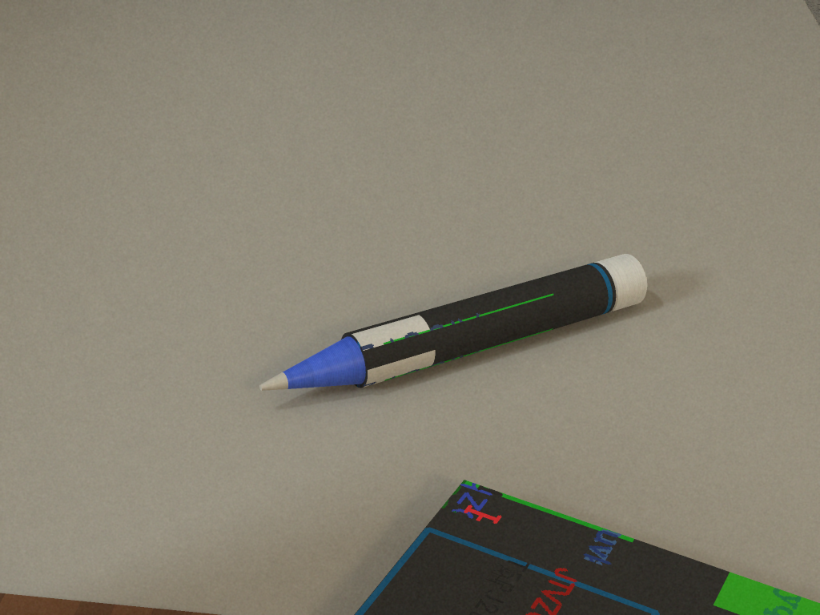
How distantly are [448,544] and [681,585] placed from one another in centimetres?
6.0

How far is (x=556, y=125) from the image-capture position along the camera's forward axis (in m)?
0.63

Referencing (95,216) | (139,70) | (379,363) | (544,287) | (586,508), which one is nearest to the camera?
(586,508)

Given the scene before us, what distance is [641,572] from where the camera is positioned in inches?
14.05

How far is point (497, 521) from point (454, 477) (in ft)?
0.13

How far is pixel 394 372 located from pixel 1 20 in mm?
386

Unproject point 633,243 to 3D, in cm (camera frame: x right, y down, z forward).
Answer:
(8.5, -2.4, 53.4)

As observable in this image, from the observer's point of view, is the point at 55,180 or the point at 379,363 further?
the point at 55,180

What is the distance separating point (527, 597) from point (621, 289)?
0.16 m

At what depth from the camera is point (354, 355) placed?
0.44m

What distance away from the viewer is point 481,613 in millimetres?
342

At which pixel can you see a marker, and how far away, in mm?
(469,326), 452 mm

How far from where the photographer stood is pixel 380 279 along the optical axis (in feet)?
1.66

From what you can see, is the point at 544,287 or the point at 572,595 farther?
the point at 544,287

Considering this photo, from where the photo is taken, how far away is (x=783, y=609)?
0.35 metres

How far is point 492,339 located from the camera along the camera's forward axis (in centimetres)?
45.8

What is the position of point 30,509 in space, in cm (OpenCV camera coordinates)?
(-10.6, 5.6, 39.1)

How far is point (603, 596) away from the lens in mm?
349
